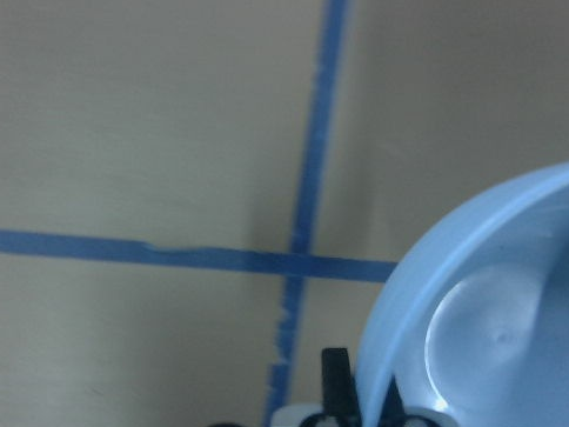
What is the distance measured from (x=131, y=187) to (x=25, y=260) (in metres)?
0.054

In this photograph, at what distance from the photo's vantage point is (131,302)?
0.239 metres

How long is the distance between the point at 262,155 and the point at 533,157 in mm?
124

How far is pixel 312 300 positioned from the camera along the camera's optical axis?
24.7 centimetres

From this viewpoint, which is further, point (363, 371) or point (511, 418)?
point (511, 418)

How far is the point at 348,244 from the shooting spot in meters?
0.244

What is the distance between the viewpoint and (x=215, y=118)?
0.757 feet

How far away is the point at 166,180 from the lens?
0.232 metres

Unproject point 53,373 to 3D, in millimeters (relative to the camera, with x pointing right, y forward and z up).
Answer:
(-100, 239, -70)

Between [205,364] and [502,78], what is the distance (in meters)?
0.184

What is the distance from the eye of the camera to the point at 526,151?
0.246 m

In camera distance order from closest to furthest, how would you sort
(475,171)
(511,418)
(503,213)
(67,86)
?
(503,213), (511,418), (67,86), (475,171)

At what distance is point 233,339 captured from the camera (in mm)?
246

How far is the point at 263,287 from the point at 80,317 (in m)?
0.080

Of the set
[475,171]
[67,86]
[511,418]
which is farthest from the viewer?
[475,171]

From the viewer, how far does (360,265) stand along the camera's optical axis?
246 millimetres

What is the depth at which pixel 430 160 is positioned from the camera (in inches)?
9.54

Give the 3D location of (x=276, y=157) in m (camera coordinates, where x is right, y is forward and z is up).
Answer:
(-0.003, 0.236, 0.024)

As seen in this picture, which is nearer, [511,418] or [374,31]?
[511,418]

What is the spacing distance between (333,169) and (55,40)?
0.412ft

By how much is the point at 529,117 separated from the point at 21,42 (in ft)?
0.717

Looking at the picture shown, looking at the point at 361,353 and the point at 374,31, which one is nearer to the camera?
the point at 361,353

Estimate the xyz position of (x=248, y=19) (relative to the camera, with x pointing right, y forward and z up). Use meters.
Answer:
(-0.015, 0.226, 0.081)
